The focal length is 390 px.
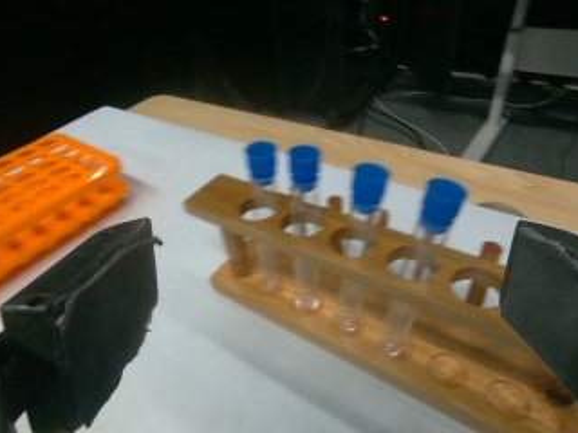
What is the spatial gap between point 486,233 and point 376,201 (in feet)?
0.588

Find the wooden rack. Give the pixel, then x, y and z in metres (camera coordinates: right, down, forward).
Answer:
(358, 298), at (0.039, 0.046, 0.222)

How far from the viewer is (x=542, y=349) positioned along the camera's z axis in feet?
0.254

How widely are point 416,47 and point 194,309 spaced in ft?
6.032

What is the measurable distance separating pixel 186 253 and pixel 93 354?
10.50 inches

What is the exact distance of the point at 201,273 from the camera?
0.309 metres

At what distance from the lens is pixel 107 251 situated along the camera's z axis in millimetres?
74

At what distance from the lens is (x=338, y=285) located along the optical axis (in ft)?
0.869

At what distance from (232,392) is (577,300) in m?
0.204

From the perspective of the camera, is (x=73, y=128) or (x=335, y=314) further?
(x=73, y=128)

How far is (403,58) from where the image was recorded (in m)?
1.973

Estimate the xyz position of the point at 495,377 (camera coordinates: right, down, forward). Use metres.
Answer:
(0.110, 0.086, 0.207)

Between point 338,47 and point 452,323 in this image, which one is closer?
point 452,323

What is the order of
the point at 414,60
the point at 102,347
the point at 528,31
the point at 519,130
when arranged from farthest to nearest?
the point at 414,60
the point at 519,130
the point at 528,31
the point at 102,347

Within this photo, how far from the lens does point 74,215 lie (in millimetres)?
352

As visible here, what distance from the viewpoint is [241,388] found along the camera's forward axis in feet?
0.765

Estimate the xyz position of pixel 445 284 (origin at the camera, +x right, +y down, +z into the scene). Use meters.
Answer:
(0.068, 0.030, 0.171)

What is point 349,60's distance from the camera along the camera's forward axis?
1623mm
